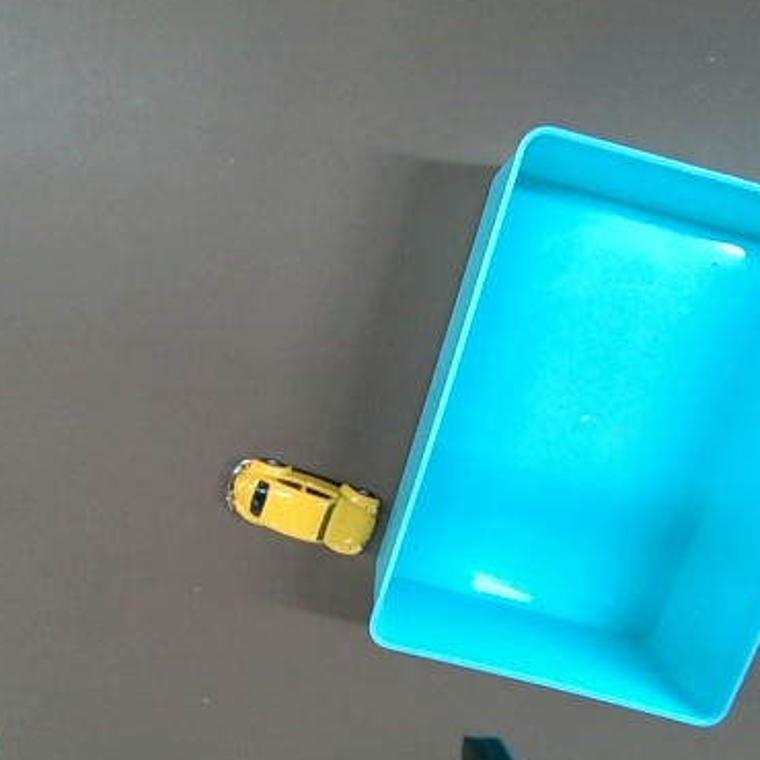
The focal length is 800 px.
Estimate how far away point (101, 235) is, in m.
0.545
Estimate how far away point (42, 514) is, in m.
0.599
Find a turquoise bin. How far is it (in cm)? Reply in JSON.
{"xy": [674, 333], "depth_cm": 54.6}
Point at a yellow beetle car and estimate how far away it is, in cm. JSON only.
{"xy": [280, 498], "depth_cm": 55.3}
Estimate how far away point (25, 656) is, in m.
0.630
